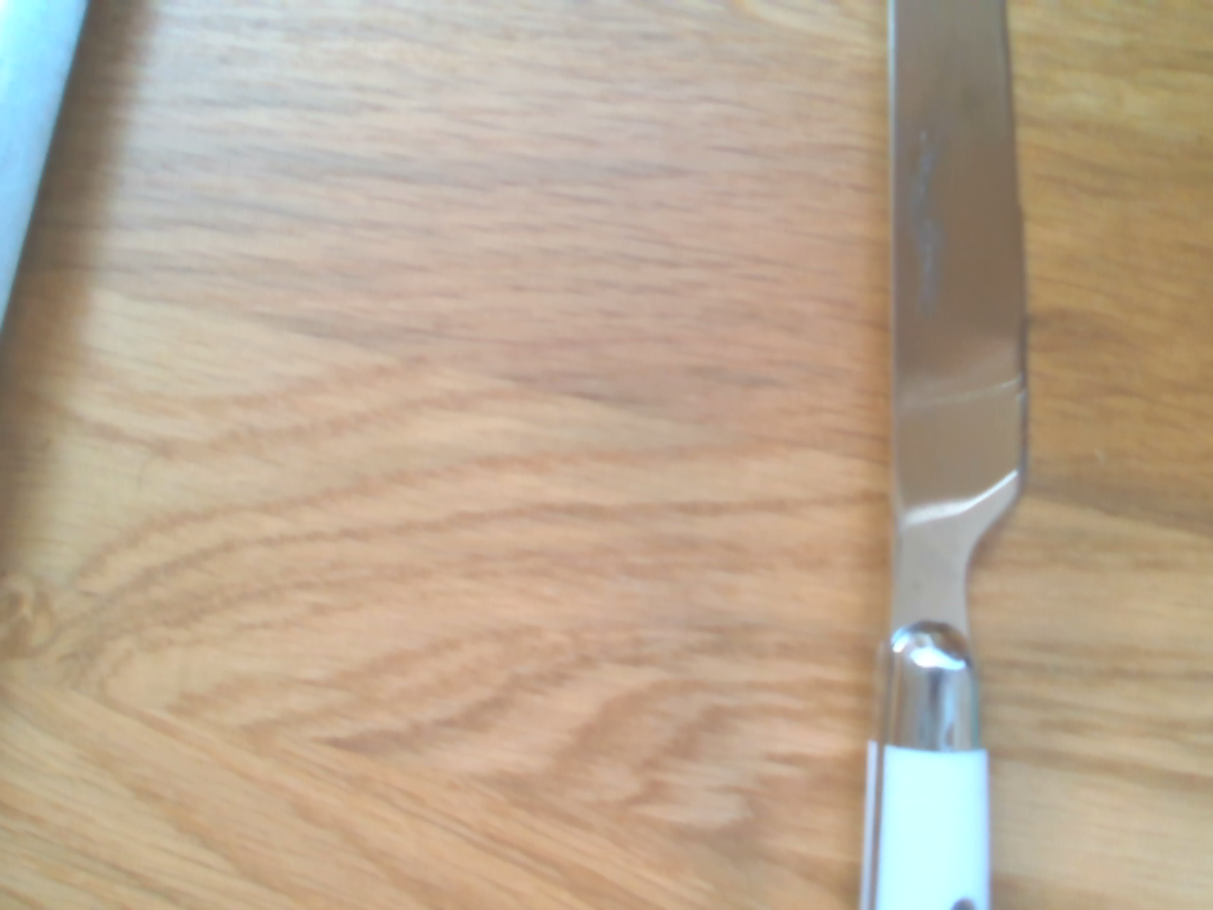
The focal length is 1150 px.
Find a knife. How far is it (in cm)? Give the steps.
Pixel: (958, 228)
Edge pixels: (894, 453), (1025, 457)
Size in the image = √((1025 − 894)² + (457 − 453)²) = 131 px
Actual size ≈ 1.6 cm
Depth = focal length × actual size ÷ size in the image = 1150 × 1.6 ÷ 131 = 14.0 cm
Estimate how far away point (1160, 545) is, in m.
0.143
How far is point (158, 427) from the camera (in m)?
0.142
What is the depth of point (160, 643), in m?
0.142
